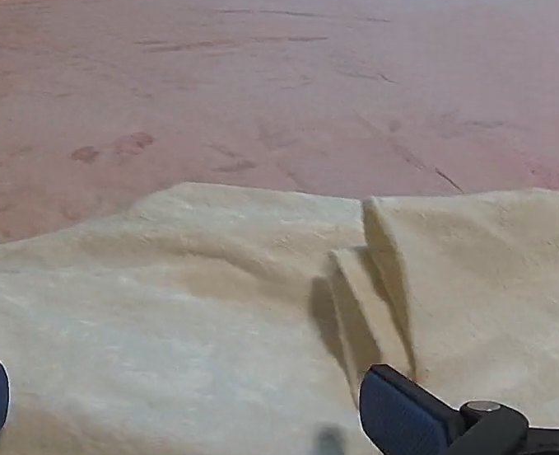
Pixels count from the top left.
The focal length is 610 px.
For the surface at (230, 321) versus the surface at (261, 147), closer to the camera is the surface at (230, 321).
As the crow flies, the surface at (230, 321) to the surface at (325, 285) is 35 mm.
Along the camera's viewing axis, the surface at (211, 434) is 160 mm out.
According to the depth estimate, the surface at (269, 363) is 184 mm from the camera.
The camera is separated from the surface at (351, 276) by 199 mm.
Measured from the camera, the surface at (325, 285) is 207 mm away.
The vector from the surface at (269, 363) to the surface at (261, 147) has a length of 177 mm.
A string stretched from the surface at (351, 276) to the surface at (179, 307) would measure 56 mm.
